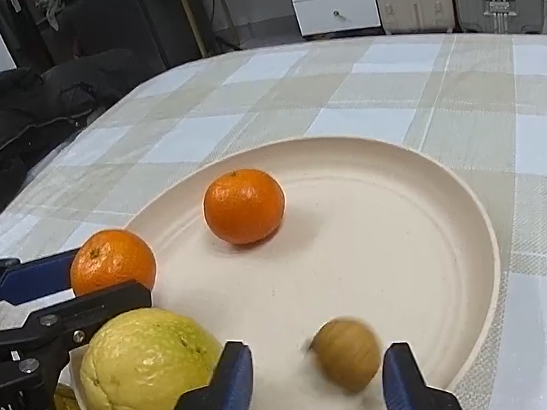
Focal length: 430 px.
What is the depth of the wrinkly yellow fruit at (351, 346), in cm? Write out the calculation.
Physical size ≈ 2.4 cm
Edges: (328, 376), (368, 326)
Size in the image = sqrt((368 - 328)^2 + (376 - 326)^2) = 64 px
Distance from the camera = focal length * physical size / size in the image = 430 * 2.4 / 64 = 16.1 cm
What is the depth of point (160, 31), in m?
2.09
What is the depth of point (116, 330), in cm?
13.7
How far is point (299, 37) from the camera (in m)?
2.24
